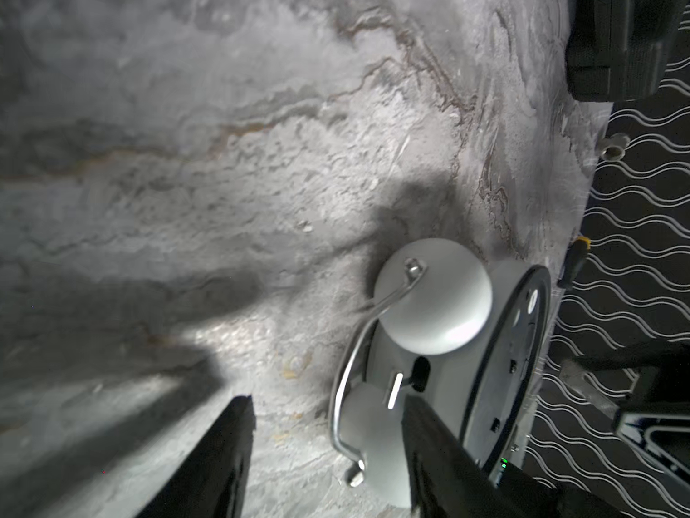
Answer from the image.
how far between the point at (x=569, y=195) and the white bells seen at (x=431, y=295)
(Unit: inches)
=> 17 inches
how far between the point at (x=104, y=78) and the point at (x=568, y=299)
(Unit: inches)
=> 30 inches
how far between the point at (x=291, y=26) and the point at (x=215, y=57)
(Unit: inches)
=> 1 inch
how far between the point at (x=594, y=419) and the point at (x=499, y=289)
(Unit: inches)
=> 28 inches
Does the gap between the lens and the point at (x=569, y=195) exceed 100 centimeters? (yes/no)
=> no
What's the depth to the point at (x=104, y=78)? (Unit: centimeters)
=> 6 centimeters
